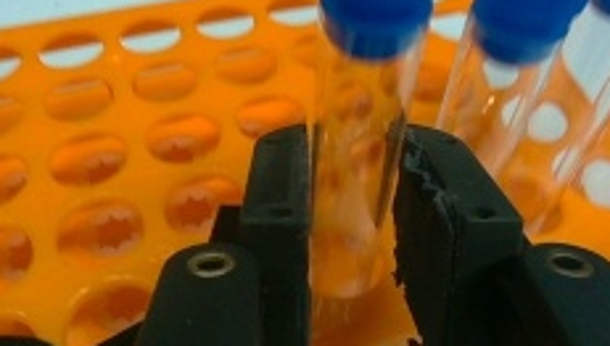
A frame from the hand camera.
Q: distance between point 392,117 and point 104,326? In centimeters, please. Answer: 7.3 cm
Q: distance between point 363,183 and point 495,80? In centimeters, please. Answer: 2.5 cm
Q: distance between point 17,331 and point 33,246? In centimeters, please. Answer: 1.9 cm
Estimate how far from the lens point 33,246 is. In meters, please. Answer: 0.120 m
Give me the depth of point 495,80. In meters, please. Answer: 0.085 m
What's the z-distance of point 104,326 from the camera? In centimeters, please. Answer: 11.2 cm
